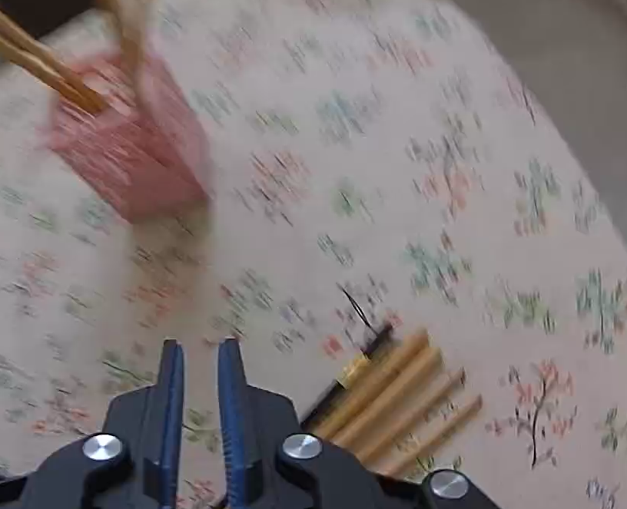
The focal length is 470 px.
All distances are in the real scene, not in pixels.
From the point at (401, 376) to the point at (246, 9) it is 35.2 centimeters.
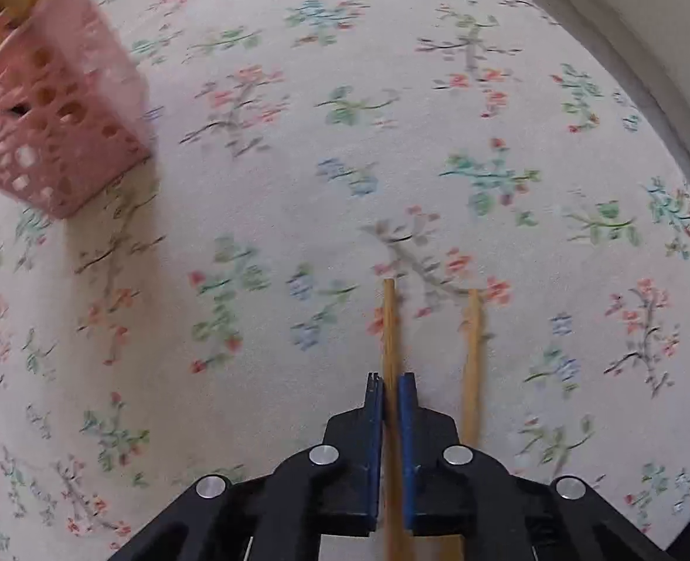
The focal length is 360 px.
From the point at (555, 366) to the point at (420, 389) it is 5.2 centimeters.
